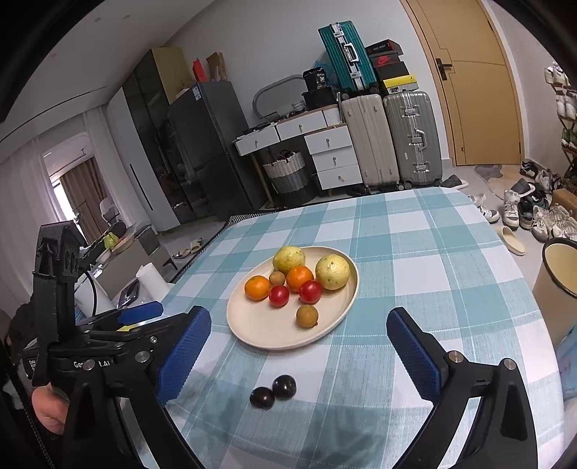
Is it the spot at (357, 150) or the spot at (174, 209) that's farther from the camera? Answer in a sentence.
=> The spot at (174, 209) lies farther out.
Is it the spot at (144, 233) or the cream plate at (249, 326) that's farther from the camera? Answer in a sentence.
=> The spot at (144, 233) lies farther out.
Is it the spot at (227, 314) or the spot at (181, 87) that's farther from the camera? Answer in a sentence.
=> The spot at (181, 87) lies farther out.
Is it the spot at (272, 130) or the spot at (190, 170) that's farther from the camera? Answer in a sentence.
=> The spot at (190, 170) lies farther out.
dist the spot at (190, 170) to the cream plate at (249, 326)? (Unit: metres) Answer in a sentence.
=> It comes to 2.42 m.
How far does the spot at (181, 87) sit from the spot at (227, 314)? (Unit: metres) Answer in a sentence.
=> I get 2.70 m.
how far apart the spot at (174, 209) and the spot at (272, 130)
(Unit: metres) Answer in a sentence.
=> The distance is about 1.86 m.
